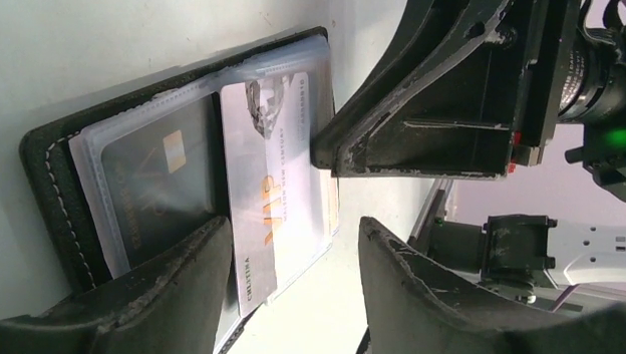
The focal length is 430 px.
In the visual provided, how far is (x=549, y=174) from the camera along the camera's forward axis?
2.596 ft

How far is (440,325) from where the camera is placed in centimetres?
6.6

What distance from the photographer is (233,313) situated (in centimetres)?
16.0

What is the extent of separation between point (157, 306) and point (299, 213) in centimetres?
11.5

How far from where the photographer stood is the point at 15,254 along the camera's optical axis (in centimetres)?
8.8

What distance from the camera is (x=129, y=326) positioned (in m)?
0.06

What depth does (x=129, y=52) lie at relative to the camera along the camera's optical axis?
0.11 metres

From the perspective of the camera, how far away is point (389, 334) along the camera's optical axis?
10.0cm

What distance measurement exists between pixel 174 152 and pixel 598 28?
22.9cm

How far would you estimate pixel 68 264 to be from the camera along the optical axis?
0.10 meters

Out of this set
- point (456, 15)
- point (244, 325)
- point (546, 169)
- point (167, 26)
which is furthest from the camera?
point (546, 169)

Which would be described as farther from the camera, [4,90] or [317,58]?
[317,58]

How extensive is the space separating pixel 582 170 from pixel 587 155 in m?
0.56

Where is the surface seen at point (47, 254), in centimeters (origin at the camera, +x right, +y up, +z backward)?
(-6.1, -1.8, -9.5)

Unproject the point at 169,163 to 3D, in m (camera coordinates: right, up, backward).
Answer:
(-0.041, 0.004, -0.120)

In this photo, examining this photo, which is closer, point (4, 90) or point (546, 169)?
point (4, 90)

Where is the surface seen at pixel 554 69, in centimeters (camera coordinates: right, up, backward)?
(10.7, 4.8, -19.5)

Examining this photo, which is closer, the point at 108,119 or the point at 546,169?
the point at 108,119

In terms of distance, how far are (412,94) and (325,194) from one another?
0.06 m

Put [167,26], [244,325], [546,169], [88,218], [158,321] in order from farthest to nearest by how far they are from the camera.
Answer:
[546,169] → [244,325] → [167,26] → [88,218] → [158,321]

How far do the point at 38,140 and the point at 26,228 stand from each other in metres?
0.02

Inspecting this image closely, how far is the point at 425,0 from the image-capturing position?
213mm
